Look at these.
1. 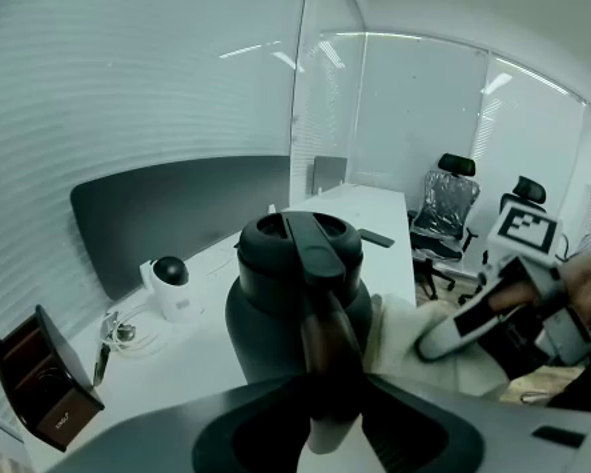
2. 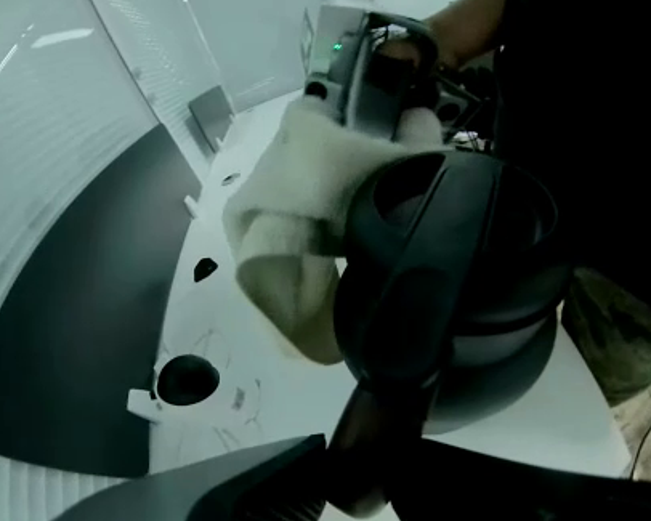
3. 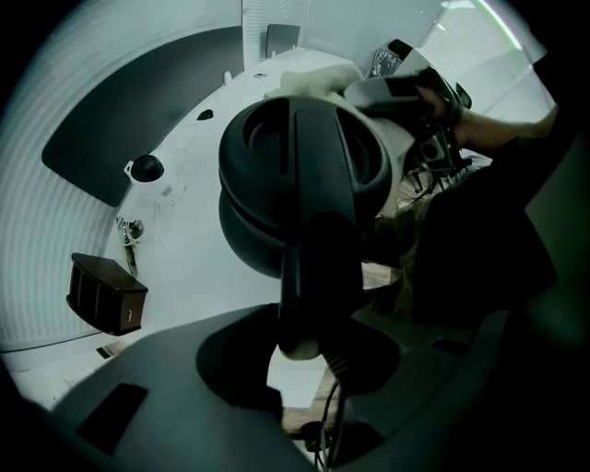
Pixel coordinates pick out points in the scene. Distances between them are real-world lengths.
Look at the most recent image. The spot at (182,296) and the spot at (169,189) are 21 cm apart.
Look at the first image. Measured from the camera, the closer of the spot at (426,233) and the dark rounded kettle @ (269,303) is the dark rounded kettle @ (269,303).
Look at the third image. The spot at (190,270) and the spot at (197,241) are 6 cm apart.
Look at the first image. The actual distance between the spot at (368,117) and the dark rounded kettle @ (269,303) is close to 227 cm.
